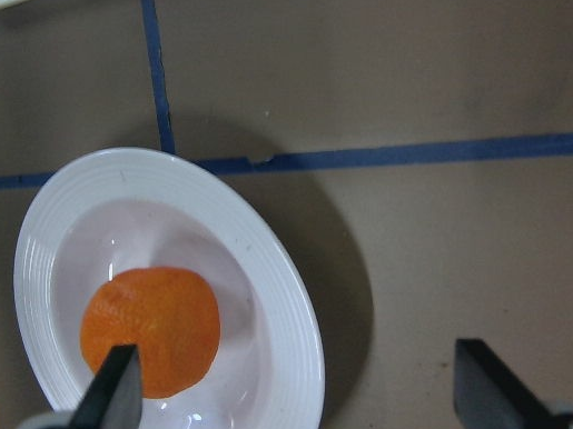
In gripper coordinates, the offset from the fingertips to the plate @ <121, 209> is 93 millimetres left, 16 millimetres up and 154 millimetres forward.
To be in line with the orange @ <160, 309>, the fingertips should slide 62 millimetres left.
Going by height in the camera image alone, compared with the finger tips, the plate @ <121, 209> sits higher.
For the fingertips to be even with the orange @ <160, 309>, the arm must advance 109 millimetres.
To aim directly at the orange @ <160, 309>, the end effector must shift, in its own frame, down.
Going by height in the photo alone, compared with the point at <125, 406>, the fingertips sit higher.
